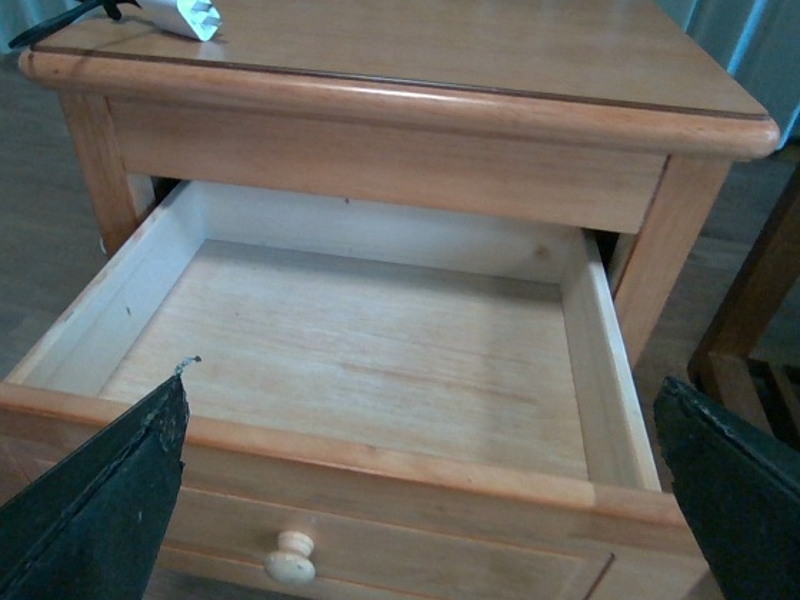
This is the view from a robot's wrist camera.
How far must the arm move sideways so the gripper is aligned with the drawer at (410, 386)? (Unit: inches)
Right: 1.0 inches

How far in front of the end effector tip, along its axis, is the drawer at (410, 386)? (Unit: inches)
Roughly 9.3 inches

